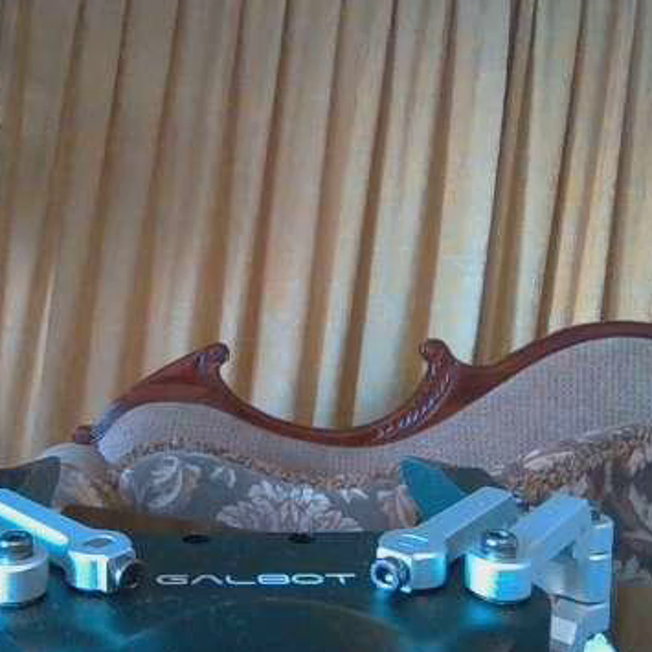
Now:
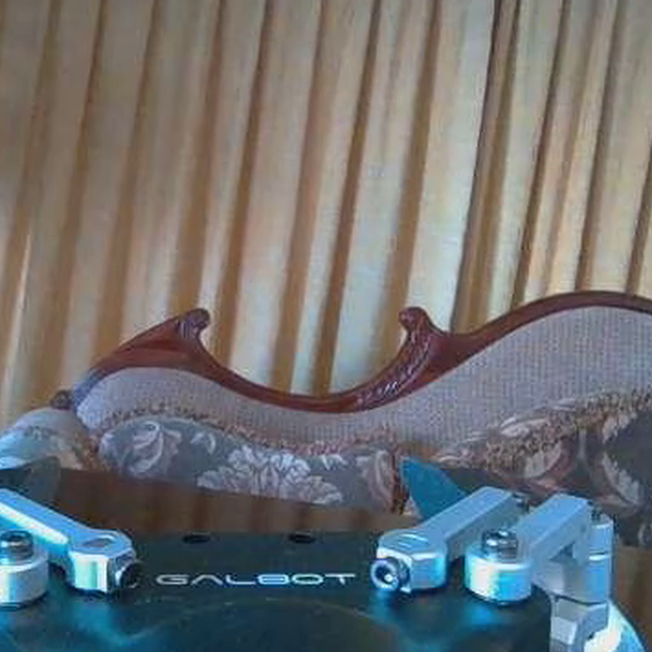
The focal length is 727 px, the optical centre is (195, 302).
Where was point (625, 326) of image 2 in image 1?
[650, 356]
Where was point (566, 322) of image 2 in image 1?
[590, 352]
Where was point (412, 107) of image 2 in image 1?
[429, 140]
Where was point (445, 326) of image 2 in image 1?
[466, 357]
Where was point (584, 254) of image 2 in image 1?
[609, 283]
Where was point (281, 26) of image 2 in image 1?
[297, 64]
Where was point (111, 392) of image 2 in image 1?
[131, 426]
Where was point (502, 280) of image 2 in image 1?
[525, 310]
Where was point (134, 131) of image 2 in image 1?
[154, 168]
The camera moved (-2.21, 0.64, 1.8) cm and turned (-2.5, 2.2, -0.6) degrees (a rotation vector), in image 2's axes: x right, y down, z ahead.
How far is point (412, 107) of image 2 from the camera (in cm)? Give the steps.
Match in image 1: (429, 140)
Lens distortion: small
Corrected for the turn = (429, 140) rotated by (2.5, -2.2, 0.6) degrees = (403, 111)
Parallax in x = 403 - 412 = -9 px, too small to triangulate
Depth by eye ≈ 234.9 cm
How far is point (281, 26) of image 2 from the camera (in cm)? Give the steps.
Match in image 1: (297, 64)
Lens distortion: small
Corrected for the turn = (297, 64) rotated by (2.5, -2.2, 0.6) degrees = (273, 31)
Parallax in x = 273 - 281 = -8 px, too small to triangulate
Depth by eye ≈ 234.9 cm
